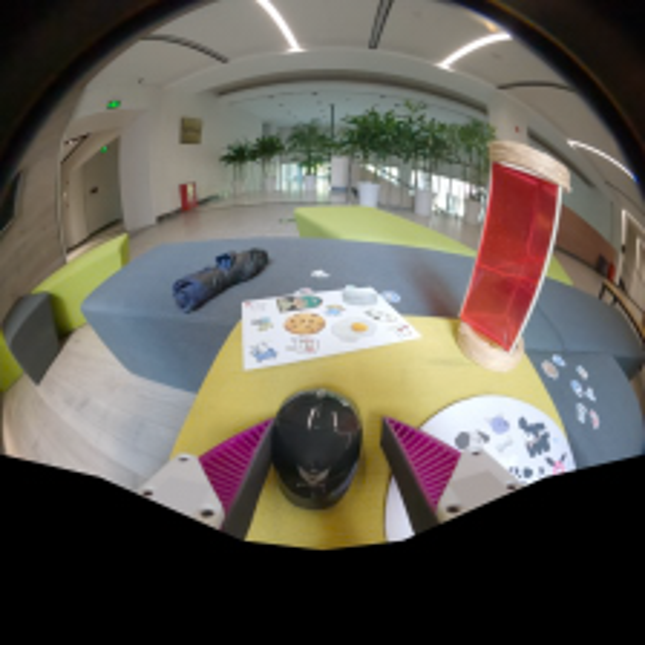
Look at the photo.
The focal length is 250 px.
The range offset of the spot at x=226, y=148 beyond the spot at x=177, y=321 is 13.8 ft.
The actual distance between the spot at x=462, y=390 and the spot at x=249, y=179 is close to 20.4 ft.
The distance from the spot at x=226, y=148 to the spot at x=177, y=321 is 20.6 ft.
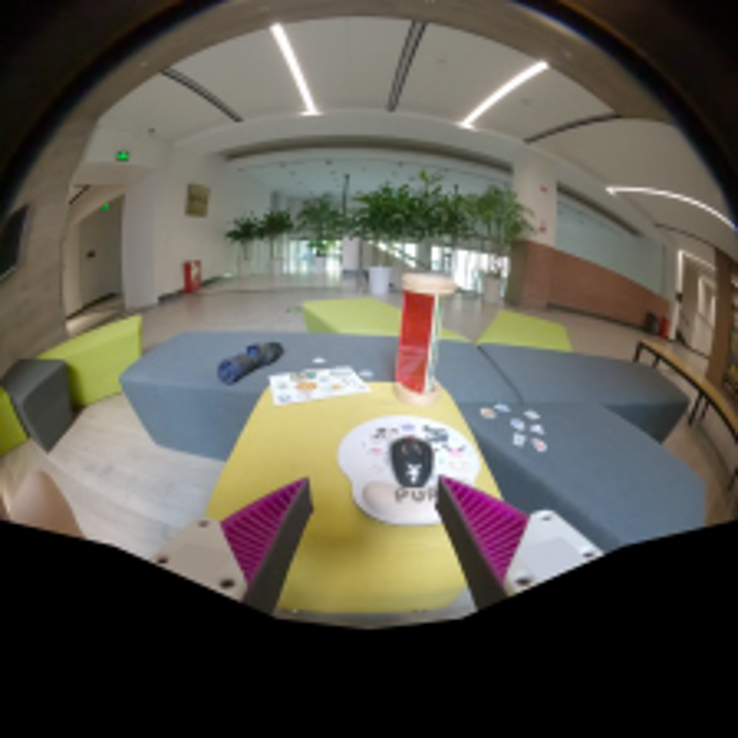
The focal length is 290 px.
The range offset of the spot at x=337, y=199 beyond the spot at x=149, y=337 is 13.6 ft.
The actual distance between the spot at x=304, y=130 and the spot at x=337, y=199 is close to 9.3 ft.
The distance from the spot at x=367, y=205 to the spot at x=528, y=222 is 8.4 ft.
